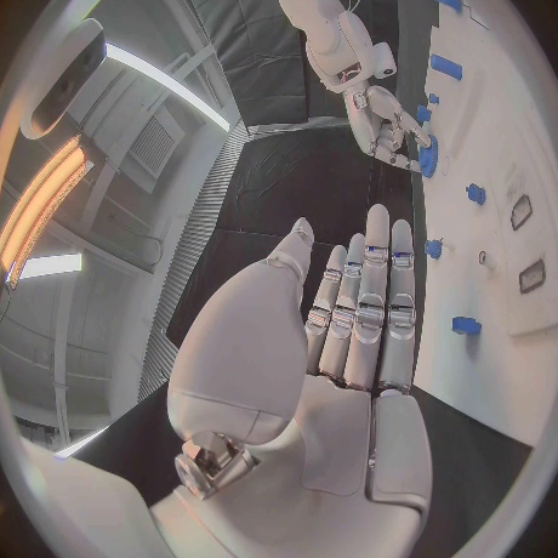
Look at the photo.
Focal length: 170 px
how far away is the point at (340,191) from the camera in this shot
Measure in cm. Answer: Roughly 80.7 centimetres.
Which sits further from the lens, the point at (320,109) or the point at (147,303)? Answer: The point at (147,303).
The point at (240,232) and the point at (182,272): which of them is farther from the lens? Answer: The point at (182,272).
In this picture, how far from the camera is the point at (237,229), in cm? Answer: Roughly 108.7 centimetres.
Say the depth of the point at (399,204). Measure in cm. Answer: Roughly 61.6 centimetres.
Please determine how far apart the point at (240,232) and the point at (182,272) are. Measure in cm. Answer: Roughly 68.7 centimetres.
What is the Euclidean distance between the point at (237,229) and the point at (340,191), in cm? Answer: Roughly 68.4 centimetres.
